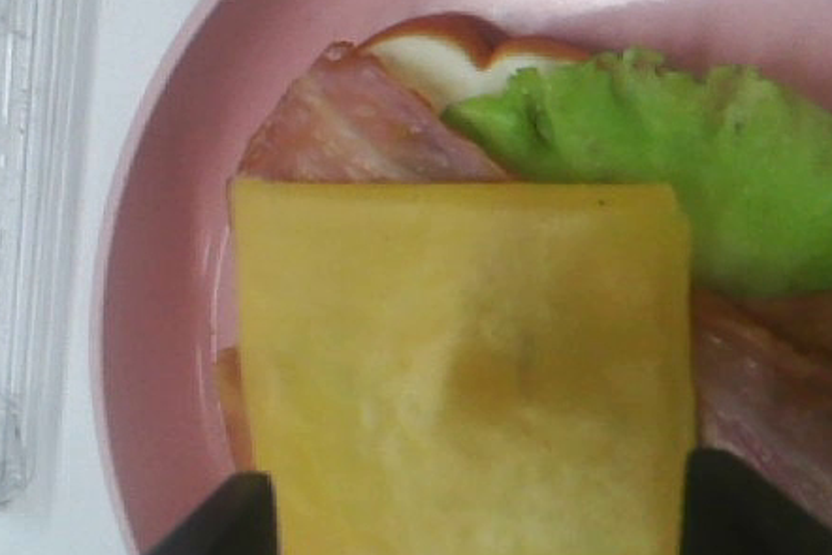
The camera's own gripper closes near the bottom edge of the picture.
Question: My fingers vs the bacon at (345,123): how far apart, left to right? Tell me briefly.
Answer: Estimate: 1.9 centimeters to the left.

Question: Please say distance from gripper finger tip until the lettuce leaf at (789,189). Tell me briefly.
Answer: 7.2 centimeters away.

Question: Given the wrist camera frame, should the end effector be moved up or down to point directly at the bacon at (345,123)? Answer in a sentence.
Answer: It's up.

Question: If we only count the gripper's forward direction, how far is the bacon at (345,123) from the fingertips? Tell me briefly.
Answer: About 6.5 centimeters.

